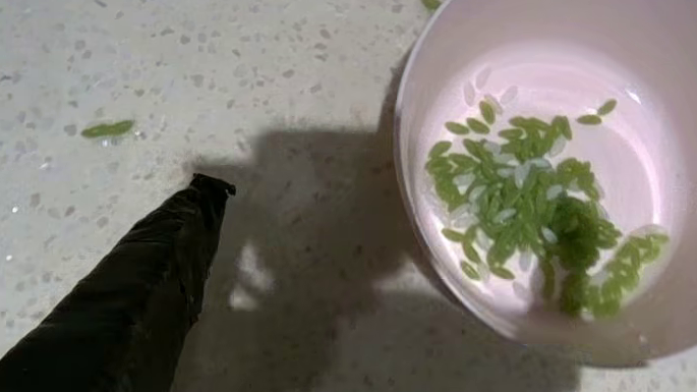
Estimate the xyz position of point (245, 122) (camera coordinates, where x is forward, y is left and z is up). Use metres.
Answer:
(0.237, 0.035, 0.025)

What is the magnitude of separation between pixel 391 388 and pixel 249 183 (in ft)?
0.281

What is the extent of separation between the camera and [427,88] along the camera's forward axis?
0.781 ft

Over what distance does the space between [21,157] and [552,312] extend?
0.188m

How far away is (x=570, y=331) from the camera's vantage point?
229mm

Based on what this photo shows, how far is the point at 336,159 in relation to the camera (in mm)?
237

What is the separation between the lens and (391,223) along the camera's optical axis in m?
0.234

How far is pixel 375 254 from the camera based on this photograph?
0.232m

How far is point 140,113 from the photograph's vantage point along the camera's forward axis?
233 mm

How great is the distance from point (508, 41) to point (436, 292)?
9.7 centimetres

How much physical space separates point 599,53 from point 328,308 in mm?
141

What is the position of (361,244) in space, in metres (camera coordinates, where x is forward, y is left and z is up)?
(0.232, -0.005, -0.018)

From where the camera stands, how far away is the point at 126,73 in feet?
0.773

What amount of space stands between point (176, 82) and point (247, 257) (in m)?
0.065

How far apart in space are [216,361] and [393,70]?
0.396ft

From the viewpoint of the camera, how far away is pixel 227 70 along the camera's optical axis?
0.788 ft

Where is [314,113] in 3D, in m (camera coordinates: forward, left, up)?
(0.240, 0.011, 0.029)

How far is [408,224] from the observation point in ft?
0.768
